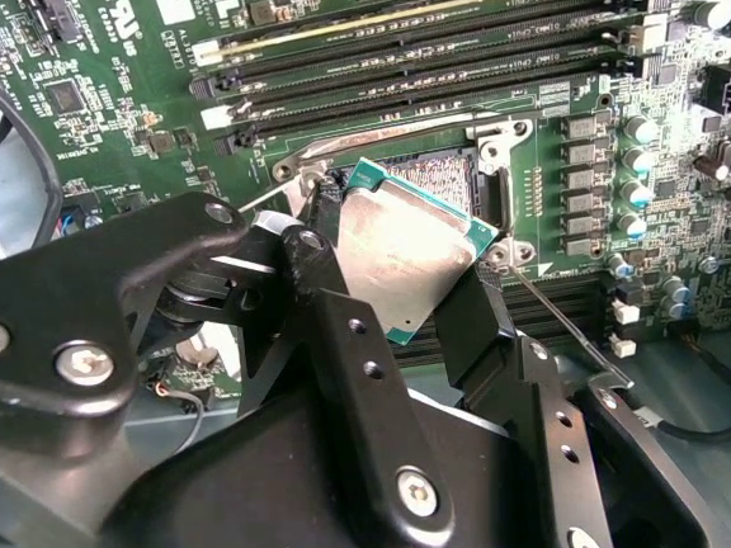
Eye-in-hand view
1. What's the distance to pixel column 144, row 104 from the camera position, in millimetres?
190 mm
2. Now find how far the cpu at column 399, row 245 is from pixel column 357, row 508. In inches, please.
3.5 in
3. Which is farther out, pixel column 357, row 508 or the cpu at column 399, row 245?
the cpu at column 399, row 245
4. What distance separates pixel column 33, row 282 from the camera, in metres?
0.070 m
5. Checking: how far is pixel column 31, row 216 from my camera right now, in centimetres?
22.9 cm
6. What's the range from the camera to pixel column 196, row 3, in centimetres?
17.1 cm
